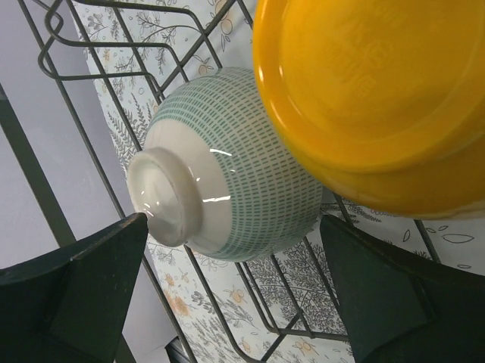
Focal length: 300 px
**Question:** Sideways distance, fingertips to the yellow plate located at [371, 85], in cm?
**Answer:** right: 2.8

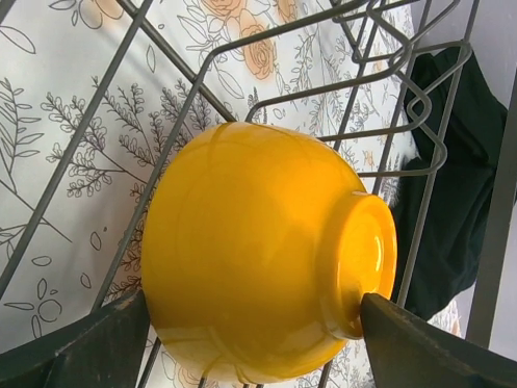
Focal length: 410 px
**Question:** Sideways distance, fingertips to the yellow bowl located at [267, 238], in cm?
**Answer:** right: 0.4

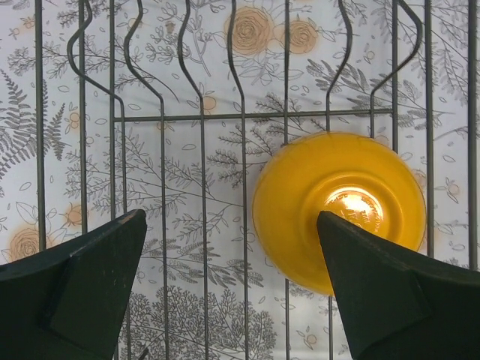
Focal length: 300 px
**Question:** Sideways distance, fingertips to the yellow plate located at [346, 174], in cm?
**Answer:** right: 5.8

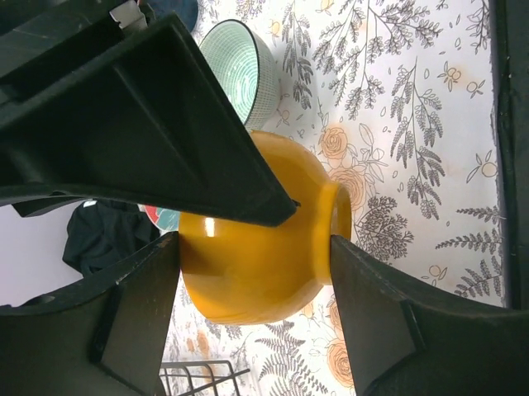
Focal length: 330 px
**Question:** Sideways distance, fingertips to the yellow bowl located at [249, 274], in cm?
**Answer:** left: 0.2

